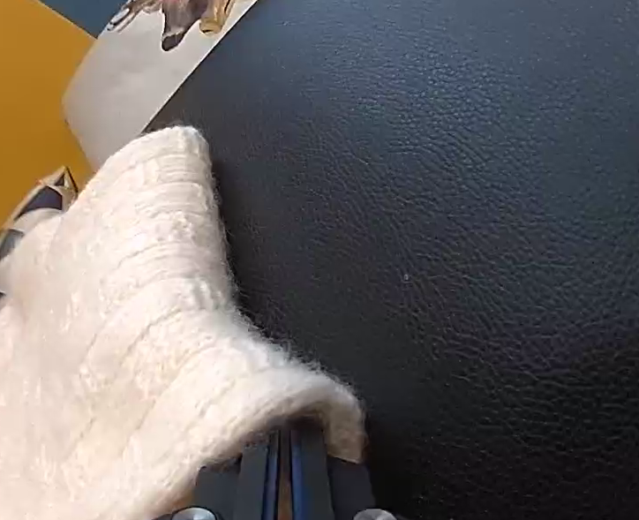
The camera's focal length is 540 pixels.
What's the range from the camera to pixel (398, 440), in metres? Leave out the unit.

0.110

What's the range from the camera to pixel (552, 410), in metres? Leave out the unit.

0.092

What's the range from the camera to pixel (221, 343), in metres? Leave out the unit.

0.116

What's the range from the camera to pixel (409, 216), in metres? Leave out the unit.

0.130

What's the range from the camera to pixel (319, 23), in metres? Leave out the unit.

0.189

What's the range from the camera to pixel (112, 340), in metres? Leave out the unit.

0.135

